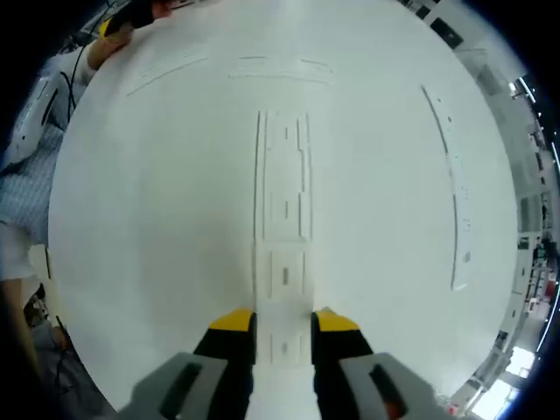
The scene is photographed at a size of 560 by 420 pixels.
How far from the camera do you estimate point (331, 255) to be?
130mm

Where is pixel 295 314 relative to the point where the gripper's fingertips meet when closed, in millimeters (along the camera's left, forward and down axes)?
(2, -6, 10)

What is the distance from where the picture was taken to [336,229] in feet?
0.429

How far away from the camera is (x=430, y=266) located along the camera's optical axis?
0.142 meters

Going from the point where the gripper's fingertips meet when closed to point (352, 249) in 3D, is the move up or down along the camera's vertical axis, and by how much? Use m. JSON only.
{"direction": "up", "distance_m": 0.036}

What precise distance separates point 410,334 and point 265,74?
306mm

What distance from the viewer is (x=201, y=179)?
0.121 metres

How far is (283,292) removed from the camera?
0.399ft

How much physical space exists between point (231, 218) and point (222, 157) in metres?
0.046

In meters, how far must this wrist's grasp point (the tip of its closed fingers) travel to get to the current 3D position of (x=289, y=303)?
0.009

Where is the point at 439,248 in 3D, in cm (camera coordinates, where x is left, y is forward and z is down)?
(-17.2, 14.5, 2.7)

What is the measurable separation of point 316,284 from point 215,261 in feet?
0.242

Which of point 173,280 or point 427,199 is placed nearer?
point 173,280

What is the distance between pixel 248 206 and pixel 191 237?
0.047 metres

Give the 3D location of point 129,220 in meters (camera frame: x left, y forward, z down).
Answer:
(0.124, 0.113, -0.003)

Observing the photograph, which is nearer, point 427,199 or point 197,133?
point 197,133

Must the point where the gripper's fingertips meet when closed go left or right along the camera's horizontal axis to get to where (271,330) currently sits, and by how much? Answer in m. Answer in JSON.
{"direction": "left", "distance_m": 0.019}

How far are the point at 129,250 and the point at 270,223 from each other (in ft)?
0.397

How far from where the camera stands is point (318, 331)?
0.269 ft

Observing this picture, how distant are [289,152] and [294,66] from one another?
4.12 inches

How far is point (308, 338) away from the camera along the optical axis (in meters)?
0.123

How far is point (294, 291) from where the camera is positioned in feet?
0.402

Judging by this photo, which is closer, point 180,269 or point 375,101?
point 180,269

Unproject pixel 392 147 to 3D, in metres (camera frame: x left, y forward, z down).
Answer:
(-0.105, 0.141, -0.073)

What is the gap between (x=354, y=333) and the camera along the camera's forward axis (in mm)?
74
